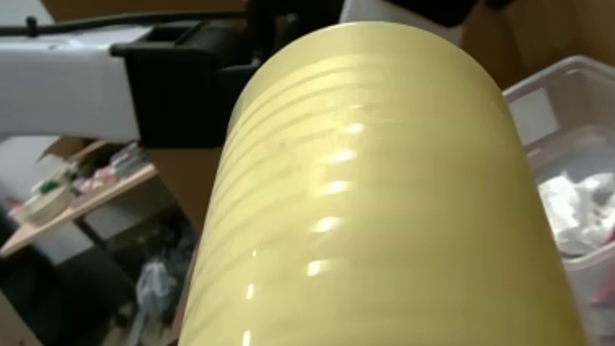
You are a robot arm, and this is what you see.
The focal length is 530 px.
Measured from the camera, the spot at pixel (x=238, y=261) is 3.0 inches away.
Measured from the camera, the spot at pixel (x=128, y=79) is 11.4 inches away.
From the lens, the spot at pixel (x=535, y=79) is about 23.9 inches away.
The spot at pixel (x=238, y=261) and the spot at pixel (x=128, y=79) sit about 9.3 inches from each other.
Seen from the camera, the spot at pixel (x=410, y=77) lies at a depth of 3.7 inches.
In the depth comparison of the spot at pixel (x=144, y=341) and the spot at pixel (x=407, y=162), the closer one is the spot at pixel (x=407, y=162).
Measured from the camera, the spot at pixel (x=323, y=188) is 3.0 inches away.
